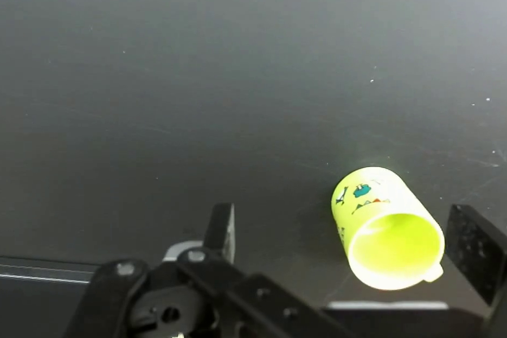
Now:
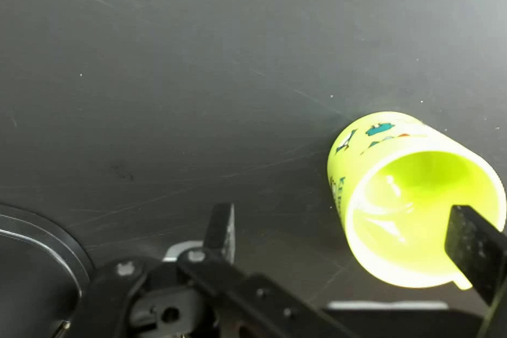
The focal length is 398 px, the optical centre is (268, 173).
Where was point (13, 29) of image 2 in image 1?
[109, 156]
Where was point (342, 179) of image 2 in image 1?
[343, 228]
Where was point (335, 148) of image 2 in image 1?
[335, 200]
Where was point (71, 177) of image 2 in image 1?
[159, 241]
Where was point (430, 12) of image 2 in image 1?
[385, 103]
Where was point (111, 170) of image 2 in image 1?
[185, 232]
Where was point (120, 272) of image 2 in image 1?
on the gripper
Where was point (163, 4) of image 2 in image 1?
[206, 126]
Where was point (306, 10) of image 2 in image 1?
[302, 115]
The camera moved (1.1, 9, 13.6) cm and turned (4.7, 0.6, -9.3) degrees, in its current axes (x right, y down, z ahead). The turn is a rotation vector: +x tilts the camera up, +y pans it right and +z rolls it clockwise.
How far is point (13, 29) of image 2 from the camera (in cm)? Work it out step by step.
Same point in image 1: (109, 156)
Lens distortion: small
Corrected for the turn = (109, 156) rotated by (-4.7, -0.6, 9.3) degrees = (107, 163)
Disparity in y = 163 - 29 = 134 px
Pixels from centre = 163 - 173 = -10 px
Depth = (focal length × move down - pixels from centre × move ahead) / disparity = (398 × 9 - (-10) × 13.6) / 134 = (3582 - (-136)) / 134 = 3718 / 134 = 27.7 cm
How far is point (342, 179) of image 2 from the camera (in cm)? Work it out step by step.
Same point in image 1: (343, 228)
Lens distortion: small
Corrected for the turn = (343, 228) rotated by (-4.7, -0.6, 9.3) degrees = (327, 273)
Disparity in y = 273 - 179 = 94 px
Pixels from centre = 273 - 173 = 100 px
Depth = (focal length × move down - pixels from centre × move ahead) / disparity = (398 × 9 - 100 × 13.6) / 94 = (3582 - 1360) / 94 = 2222 / 94 = 23.6 cm
